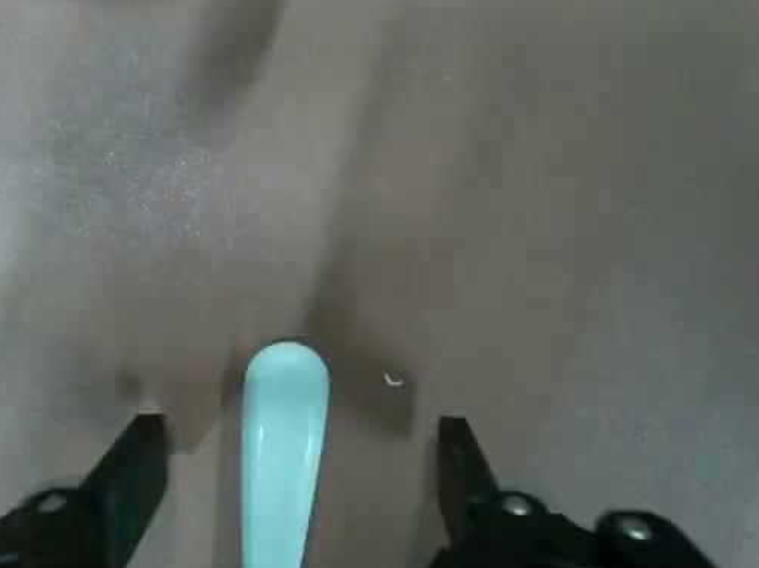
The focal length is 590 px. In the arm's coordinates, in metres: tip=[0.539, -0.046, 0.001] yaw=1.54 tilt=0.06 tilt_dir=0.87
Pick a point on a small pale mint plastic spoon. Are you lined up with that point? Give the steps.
Small pale mint plastic spoon: at (285, 456)
Going straight down, the gripper lands at: (304, 435)
Error right in the picture: about -0.005 m
Error up in the picture: about -0.002 m
Picture right, in the arm's axes = (cos(yaw), sin(yaw)) = (cos(1.54), sin(1.54)) = (0.031, 1.000)
Picture up, in the arm's axes = (-sin(yaw), cos(yaw)) = (-1.000, 0.031)
Move = error right * picture right + error up * picture up = -0.005 * (0.031, 1.000) + (-0.002) * (-1.000, 0.031) = (0.002, -0.005) m
New position = tip + move = (0.539, -0.046) + (0.002, -0.005) = (0.541, -0.051) m
Distance to move = sqrt(0.002^2 + (-0.005)^2) = 0.005 m
Lined up (within 0.02 m)? 0.005 < 0.02, so yes
